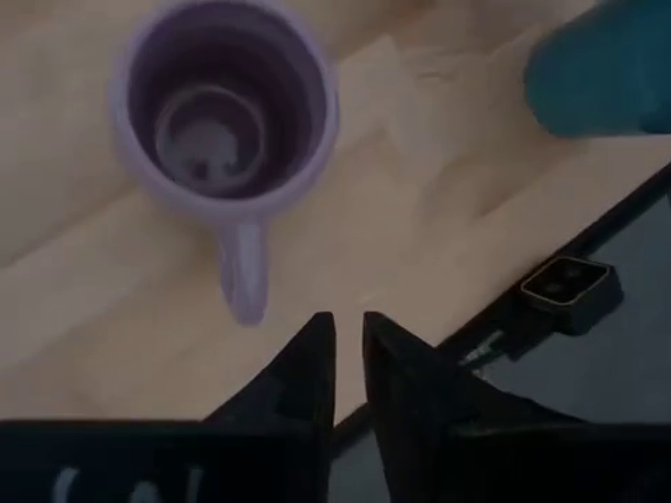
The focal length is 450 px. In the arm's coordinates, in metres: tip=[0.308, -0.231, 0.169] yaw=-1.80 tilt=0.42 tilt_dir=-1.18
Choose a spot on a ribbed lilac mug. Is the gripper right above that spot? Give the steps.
Ribbed lilac mug: pixel (224, 119)
Spot straight below the gripper: (268, 282)
Offset right in the picture ≈ -0.003 m
Offset up in the picture ≈ 0.082 m
Picture right, in the arm's axes = (cos(yaw), sin(yaw)) = (cos(-1.80), sin(-1.80)) = (-0.227, -0.974)
Picture up, in the arm's axes = (-sin(yaw), cos(yaw)) = (0.974, -0.227)
Move = offset right × picture right + offset up × picture up = -0.003 × (-0.227, -0.974) + 0.082 × (0.974, -0.227) = (0.081, -0.016) m
New position = tip + move = (0.308, -0.231) + (0.081, -0.016) = (0.389, -0.247) m
Length of the move = √(0.081² + (-0.016)²) = 0.083 m
Lined up (within 0.02 m)? 0.083 ≥ 0.02, so no
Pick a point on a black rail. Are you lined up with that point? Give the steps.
Black rail: pixel (589, 239)
Spot straight below the gripper: (268, 282)
Offset right in the picture ≈ 0.272 m
Offset up in the picture ≈ 0.005 m
Picture right, in the arm's axes = (cos(yaw), sin(yaw)) = (cos(-1.80), sin(-1.80)) = (-0.227, -0.974)
Picture up, in the arm's axes = (-sin(yaw), cos(yaw)) = (0.974, -0.227)
Move = offset right × picture right + offset up × picture up = 0.272 × (-0.227, -0.974) + 0.005 × (0.974, -0.227) = (-0.057, -0.266) m
New position = tip + move = (0.308, -0.231) + (-0.057, -0.266) = (0.251, -0.497) m
Length of the move = √((-0.057)² + (-0.266)²) = 0.272 m
Lined up (within 0.02 m)? 0.272 ≥ 0.02, so no
